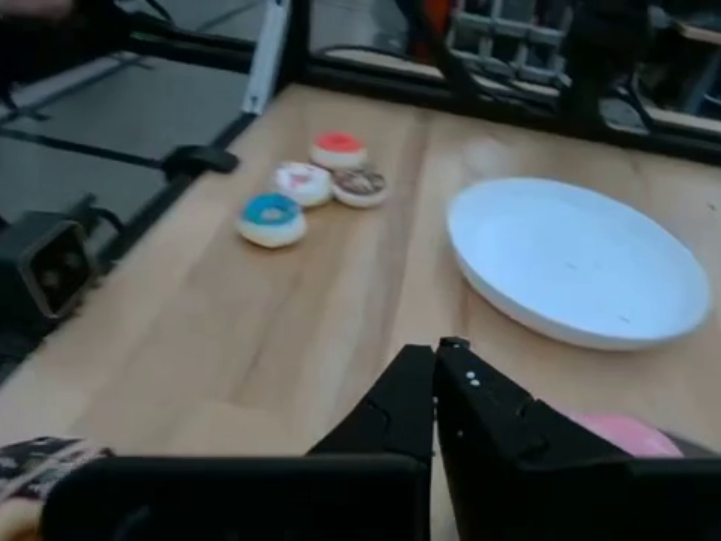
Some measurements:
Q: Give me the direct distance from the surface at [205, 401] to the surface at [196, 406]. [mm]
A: Close to 5 mm.
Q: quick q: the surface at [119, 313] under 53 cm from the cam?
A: Yep
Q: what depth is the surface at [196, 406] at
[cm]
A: It's roughly 24 cm from the lens.
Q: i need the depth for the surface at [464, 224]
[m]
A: About 0.37 m from the camera.
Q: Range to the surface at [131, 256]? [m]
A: 0.32 m from the camera.
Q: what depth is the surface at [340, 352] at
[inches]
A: The depth is 11 in.
